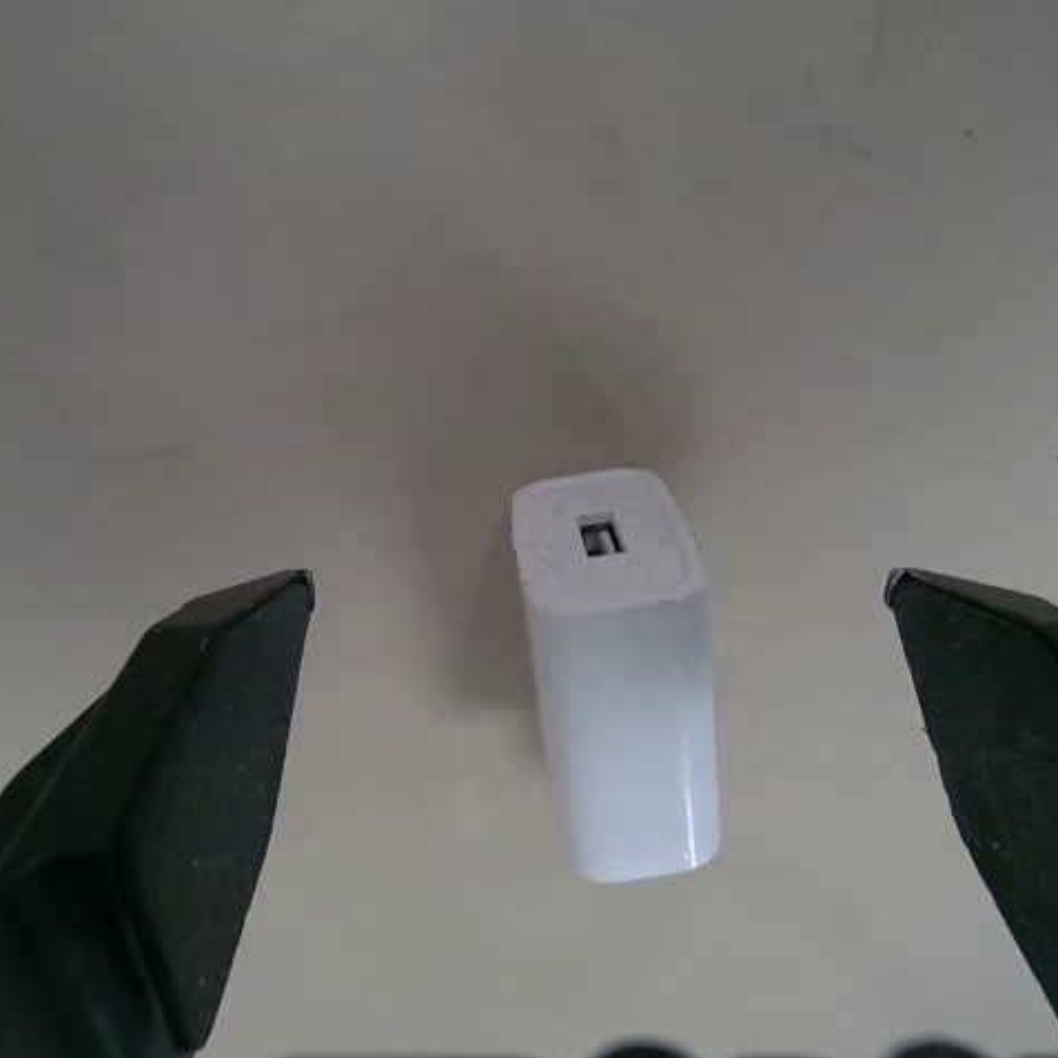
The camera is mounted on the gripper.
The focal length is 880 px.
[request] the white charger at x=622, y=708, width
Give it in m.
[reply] The width across the white charger at x=622, y=708 works out to 0.022m.
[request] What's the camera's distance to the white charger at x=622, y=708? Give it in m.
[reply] From where the picture was taken, the white charger at x=622, y=708 is about 0.109m away.
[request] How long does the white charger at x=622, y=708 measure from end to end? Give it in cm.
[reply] The physical length of the white charger at x=622, y=708 comes to roughly 5.7cm.
